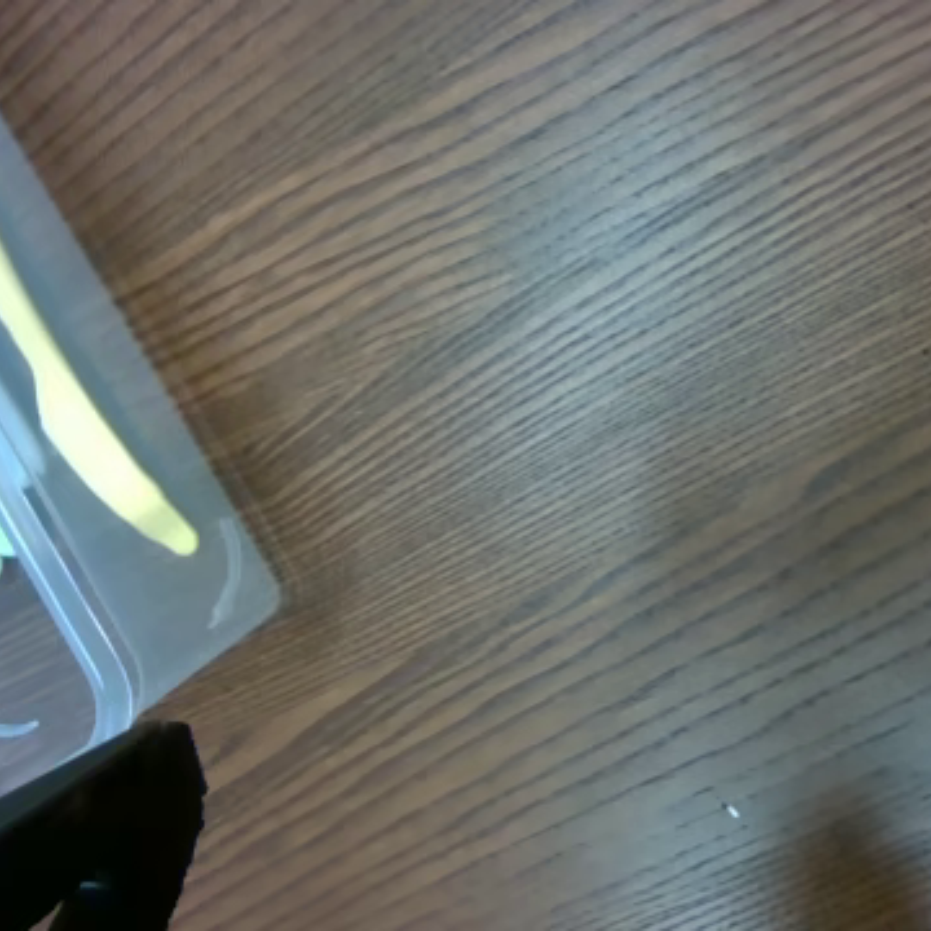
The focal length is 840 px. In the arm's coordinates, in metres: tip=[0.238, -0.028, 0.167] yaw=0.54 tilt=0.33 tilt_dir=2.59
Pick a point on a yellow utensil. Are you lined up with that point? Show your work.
Yellow utensil: pixel (84, 438)
Spot straight below the gripper: (672, 496)
Gap right in the image ≈ -0.202 m
Gap up in the image ≈ 0.015 m
Image right, in the arm's axes = (cos(yaw), sin(yaw)) = (cos(0.54), sin(0.54)) = (0.858, 0.514)
Image up, in the arm's axes = (-sin(yaw), cos(yaw)) = (-0.514, 0.858)
Move = gap right × image right + gap up × image up = -0.202 × (0.858, 0.514) + 0.015 × (-0.514, 0.858) = (-0.181, -0.091) m
New position = tip + move = (0.238, -0.028) + (-0.181, -0.091) = (0.057, -0.119) m
Distance to move = √((-0.181)² + (-0.091)²) = 0.203 m
Lined up (within 0.02 m)? 0.203 ≥ 0.02, so no
